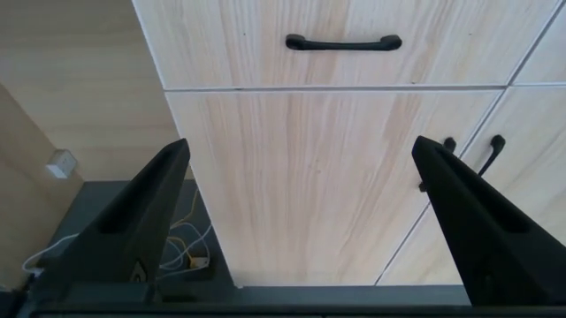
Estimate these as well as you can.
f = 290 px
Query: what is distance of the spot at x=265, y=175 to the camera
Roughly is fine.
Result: Relative to the camera, the spot at x=265, y=175 sits at a depth of 56 cm.
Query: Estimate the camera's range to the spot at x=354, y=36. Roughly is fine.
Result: The spot at x=354, y=36 has a depth from the camera of 35 cm.
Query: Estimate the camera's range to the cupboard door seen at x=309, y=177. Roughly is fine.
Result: The z-distance from the camera to the cupboard door seen at x=309, y=177 is 56 cm.
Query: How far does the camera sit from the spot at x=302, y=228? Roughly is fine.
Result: The picture puts the spot at x=302, y=228 at a depth of 70 cm.
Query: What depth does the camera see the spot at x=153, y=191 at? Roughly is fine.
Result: Looking through the camera, the spot at x=153, y=191 is about 9 cm away.
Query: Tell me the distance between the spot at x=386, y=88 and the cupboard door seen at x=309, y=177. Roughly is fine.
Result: A string stretched from the spot at x=386, y=88 to the cupboard door seen at x=309, y=177 would measure 22 cm.
